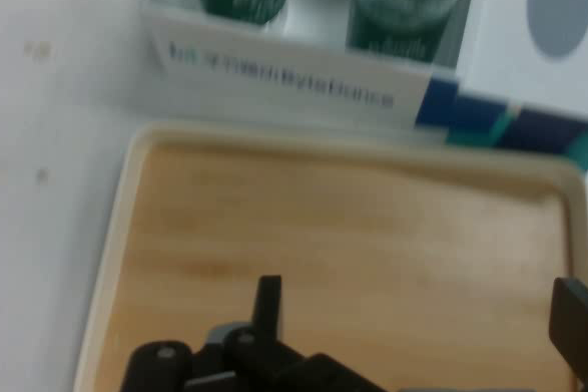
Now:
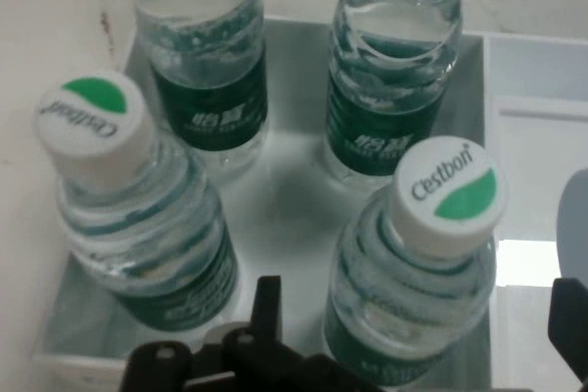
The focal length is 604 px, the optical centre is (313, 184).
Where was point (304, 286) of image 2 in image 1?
[335, 30]
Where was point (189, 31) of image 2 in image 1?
out of view
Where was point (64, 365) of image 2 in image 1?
[161, 18]
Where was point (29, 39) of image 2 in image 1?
out of view
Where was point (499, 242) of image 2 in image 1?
out of view
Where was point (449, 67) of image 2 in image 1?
out of view
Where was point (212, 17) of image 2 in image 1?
out of view
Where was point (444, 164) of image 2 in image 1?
out of view
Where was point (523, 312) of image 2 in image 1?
[493, 25]
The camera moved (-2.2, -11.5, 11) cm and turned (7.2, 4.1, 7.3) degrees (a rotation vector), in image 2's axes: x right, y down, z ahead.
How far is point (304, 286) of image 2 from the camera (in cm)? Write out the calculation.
Match in image 1: (335, 30)
Lens distortion: small
Without the rotation = (335, 30) rotated by (-7.2, -4.1, -7.3) degrees = (277, 110)
Shift in y = 110 - 286 = -176 px
Pixels from centre = 110 - 184 = -74 px
Depth = (focal length * move down - pixels from centre * move ahead) / shift = (604 * (-11.5) - (-74) * 11) / (-176) = (-6946 - (-814)) / (-176) = -6132 / (-176) = 34.8 cm
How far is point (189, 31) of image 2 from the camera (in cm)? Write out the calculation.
Match in image 1: out of view, so can't triangulate
Depth ~ 26.4 cm
